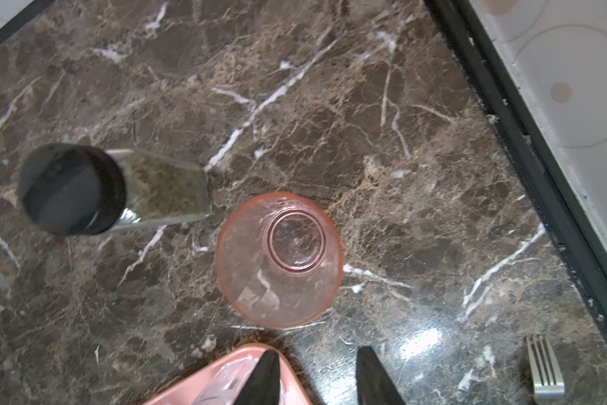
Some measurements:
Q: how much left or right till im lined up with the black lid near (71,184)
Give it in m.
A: Roughly 0.112 metres left for the black lid near (71,184).
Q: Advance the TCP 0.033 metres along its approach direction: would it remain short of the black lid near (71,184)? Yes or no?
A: yes
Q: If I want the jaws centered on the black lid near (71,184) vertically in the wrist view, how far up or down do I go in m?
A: Go 0.050 metres up.
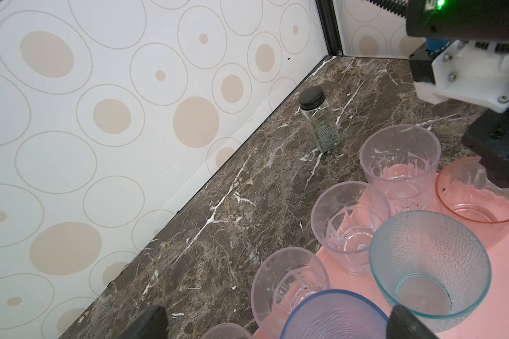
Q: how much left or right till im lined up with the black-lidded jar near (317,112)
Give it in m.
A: Roughly 0.071 metres right for the black-lidded jar near (317,112).
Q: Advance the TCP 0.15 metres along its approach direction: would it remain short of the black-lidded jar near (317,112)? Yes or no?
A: yes
